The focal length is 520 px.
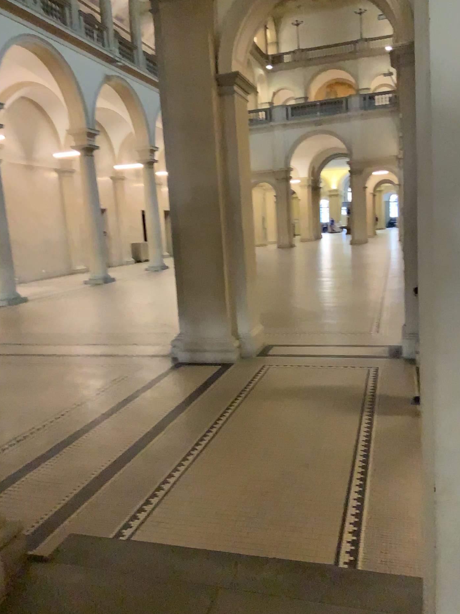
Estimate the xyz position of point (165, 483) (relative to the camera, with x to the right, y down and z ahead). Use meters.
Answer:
(-0.39, 1.07, 3.17)

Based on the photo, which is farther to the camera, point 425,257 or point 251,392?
point 251,392

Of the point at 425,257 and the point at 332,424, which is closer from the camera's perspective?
the point at 425,257

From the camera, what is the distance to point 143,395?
4970mm

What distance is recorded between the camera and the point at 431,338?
1.20m

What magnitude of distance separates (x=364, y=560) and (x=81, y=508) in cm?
156

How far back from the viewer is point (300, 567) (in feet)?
7.68

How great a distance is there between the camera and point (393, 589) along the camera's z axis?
2150 millimetres

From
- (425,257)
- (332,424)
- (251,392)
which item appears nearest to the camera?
(425,257)

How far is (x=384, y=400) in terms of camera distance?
4321 millimetres

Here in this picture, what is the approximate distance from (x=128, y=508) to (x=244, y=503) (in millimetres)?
643

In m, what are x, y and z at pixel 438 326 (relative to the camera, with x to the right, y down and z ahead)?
(0.43, 0.04, 1.08)

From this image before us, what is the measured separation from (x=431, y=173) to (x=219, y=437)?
3061 mm

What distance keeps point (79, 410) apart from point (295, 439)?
6.75 ft

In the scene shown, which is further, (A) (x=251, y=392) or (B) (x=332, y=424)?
(A) (x=251, y=392)

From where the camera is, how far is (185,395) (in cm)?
489

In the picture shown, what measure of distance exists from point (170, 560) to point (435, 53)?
232 centimetres

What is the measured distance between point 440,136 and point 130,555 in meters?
2.32

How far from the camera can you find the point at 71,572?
7.99 ft

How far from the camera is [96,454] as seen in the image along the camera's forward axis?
366 centimetres

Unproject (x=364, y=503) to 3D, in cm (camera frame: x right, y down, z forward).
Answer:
(71, 104, 279)

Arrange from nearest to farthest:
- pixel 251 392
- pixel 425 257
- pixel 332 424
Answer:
pixel 425 257 < pixel 332 424 < pixel 251 392

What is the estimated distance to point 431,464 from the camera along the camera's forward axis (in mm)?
1214
